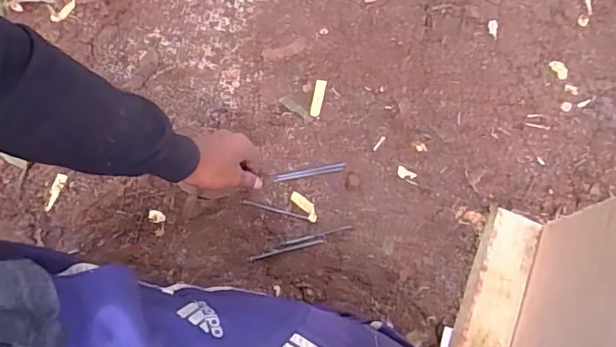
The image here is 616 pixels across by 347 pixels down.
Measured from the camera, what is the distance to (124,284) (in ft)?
1.309

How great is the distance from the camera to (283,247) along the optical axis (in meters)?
0.675

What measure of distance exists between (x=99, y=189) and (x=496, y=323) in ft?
1.751

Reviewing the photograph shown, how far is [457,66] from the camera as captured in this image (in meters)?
0.776

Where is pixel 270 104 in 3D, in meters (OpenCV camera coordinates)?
(-0.055, -0.102, 0.750)

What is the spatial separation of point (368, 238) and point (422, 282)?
0.091 m

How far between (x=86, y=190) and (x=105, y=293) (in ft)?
1.119

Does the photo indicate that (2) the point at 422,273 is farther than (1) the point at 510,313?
Yes

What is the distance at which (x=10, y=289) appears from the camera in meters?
0.362

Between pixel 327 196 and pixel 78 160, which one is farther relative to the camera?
pixel 327 196

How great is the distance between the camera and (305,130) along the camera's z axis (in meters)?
0.739

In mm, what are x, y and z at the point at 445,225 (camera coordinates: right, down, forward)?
(189, 71, 696)

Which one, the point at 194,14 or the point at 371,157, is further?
the point at 194,14

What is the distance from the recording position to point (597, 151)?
734 millimetres

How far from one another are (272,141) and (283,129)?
24 millimetres

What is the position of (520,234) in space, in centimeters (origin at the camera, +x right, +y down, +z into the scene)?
(25.9, 7.4, 61.7)

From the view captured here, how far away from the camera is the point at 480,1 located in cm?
80.9

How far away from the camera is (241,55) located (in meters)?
0.780

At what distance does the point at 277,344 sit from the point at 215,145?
0.916 ft

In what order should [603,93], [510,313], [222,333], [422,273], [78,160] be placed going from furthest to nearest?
1. [603,93]
2. [422,273]
3. [510,313]
4. [78,160]
5. [222,333]

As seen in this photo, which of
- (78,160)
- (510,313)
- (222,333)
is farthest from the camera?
(510,313)

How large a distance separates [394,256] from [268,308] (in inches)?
10.75

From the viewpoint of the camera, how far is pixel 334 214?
2.275ft
